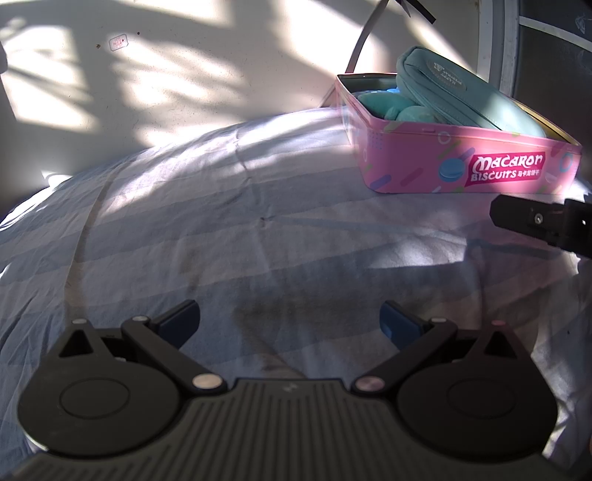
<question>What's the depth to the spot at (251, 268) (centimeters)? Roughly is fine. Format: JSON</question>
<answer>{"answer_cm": 20}</answer>
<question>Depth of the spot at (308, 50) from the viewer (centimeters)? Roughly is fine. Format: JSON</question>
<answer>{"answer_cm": 40}</answer>
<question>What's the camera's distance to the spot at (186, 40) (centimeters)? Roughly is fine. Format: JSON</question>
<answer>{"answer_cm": 34}</answer>
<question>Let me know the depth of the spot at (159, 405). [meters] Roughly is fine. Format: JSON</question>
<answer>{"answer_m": 0.05}</answer>
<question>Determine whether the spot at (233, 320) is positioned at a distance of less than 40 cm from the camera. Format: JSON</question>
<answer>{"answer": true}</answer>
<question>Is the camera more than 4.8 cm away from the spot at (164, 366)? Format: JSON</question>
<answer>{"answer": true}</answer>
